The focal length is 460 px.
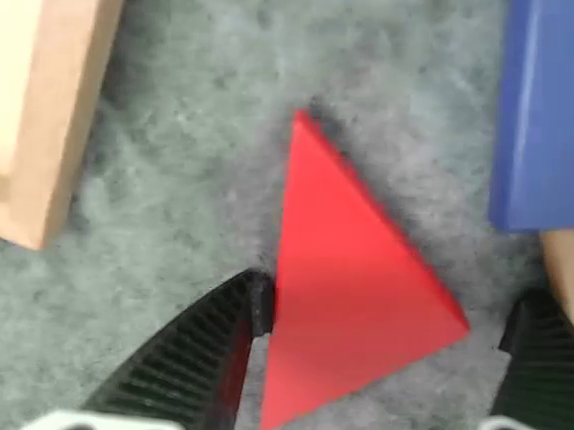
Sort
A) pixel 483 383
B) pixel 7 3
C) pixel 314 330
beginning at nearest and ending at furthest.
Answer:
1. pixel 7 3
2. pixel 314 330
3. pixel 483 383

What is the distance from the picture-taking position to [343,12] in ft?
0.297

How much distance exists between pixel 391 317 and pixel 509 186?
0.137 ft

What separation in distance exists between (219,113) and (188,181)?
0.064ft

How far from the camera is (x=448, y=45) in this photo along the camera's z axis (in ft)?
0.305

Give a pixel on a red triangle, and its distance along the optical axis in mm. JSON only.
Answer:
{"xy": [344, 279], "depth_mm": 111}

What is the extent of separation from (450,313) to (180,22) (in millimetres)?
93

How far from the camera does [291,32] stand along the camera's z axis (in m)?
0.093

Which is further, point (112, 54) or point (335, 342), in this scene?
point (335, 342)

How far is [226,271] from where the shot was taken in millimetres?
125

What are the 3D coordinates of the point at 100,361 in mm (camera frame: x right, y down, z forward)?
(-58, 45, 144)

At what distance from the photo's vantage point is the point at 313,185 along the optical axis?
0.102m

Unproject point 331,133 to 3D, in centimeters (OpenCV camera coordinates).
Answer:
(1.0, -1.9, 10.4)

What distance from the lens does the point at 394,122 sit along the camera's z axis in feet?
0.335

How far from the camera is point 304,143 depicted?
0.324ft

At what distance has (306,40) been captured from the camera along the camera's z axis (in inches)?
3.69

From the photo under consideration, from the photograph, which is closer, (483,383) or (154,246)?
(154,246)

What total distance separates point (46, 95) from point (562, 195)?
0.362ft
